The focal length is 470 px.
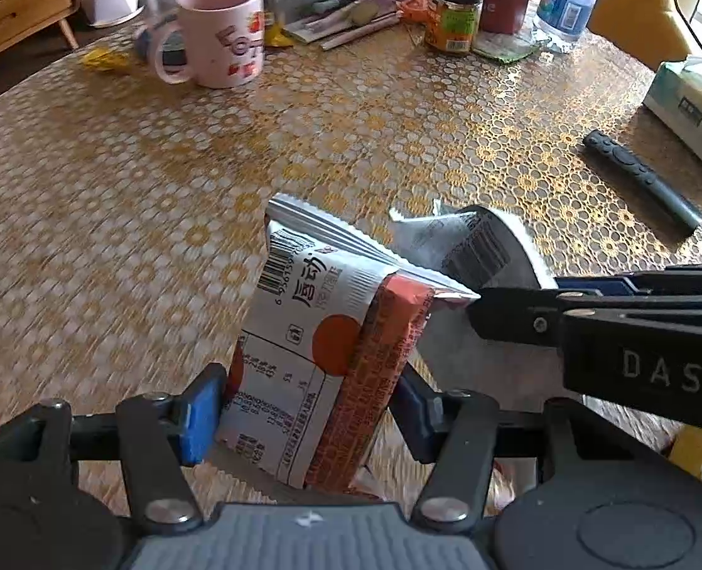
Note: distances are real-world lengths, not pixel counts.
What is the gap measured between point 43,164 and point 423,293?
1.351ft

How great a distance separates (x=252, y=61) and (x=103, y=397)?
0.343m

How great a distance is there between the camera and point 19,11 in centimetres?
103.1

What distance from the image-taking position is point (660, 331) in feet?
0.293

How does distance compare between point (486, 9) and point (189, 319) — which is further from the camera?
point (486, 9)

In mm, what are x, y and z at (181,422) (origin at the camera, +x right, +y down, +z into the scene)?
(-38, 32, 99)

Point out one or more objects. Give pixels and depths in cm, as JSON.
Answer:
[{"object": "black remote", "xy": [639, 177], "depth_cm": 39.8}, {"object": "jar", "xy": [451, 14], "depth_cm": 45.2}, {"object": "pink mug", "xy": [218, 30], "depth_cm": 37.4}, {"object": "gold patterned cloth", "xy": [60, 249], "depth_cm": 32.4}, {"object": "orange-and-white snack packet", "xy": [326, 343], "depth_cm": 13.3}]

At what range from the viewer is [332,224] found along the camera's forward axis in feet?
0.507

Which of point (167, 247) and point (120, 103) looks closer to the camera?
point (167, 247)

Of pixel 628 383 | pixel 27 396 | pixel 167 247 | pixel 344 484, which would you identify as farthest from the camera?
pixel 167 247

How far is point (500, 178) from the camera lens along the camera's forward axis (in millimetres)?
399

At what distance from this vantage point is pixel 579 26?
0.501 meters

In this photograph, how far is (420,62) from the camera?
487mm

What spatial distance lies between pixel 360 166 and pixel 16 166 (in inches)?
13.25

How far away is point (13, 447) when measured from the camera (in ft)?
0.230

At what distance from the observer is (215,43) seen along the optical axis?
0.386 meters

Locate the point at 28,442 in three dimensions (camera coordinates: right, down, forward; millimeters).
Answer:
(-64, 33, 74)

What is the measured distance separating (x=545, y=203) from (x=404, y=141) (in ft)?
0.456
